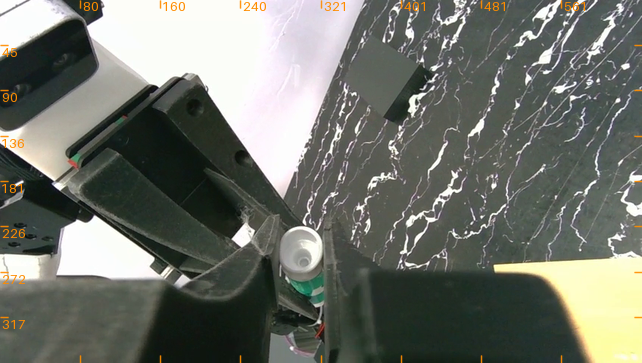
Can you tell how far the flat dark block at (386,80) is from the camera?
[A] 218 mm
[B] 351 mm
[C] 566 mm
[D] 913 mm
[C]
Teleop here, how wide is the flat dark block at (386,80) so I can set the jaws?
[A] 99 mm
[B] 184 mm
[A]
